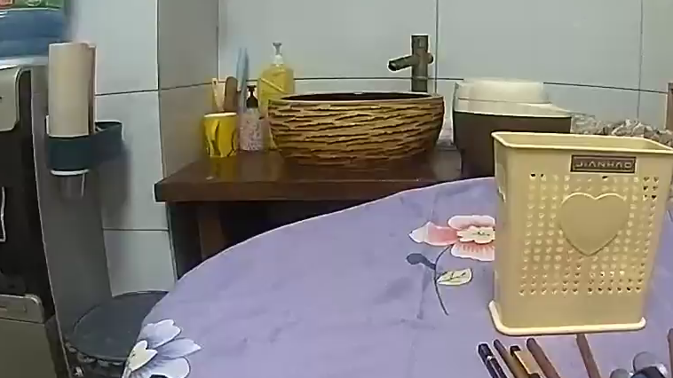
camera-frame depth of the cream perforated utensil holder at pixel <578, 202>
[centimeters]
Maybe 39.0 cm.
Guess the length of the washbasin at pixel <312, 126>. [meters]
My estimate is 0.345 m.
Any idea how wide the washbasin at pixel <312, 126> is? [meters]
About 0.139 m.
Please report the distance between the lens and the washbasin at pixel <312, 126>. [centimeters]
Close to 101.8 cm.
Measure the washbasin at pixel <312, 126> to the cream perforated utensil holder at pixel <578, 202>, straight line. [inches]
Approximately 28.2 in.
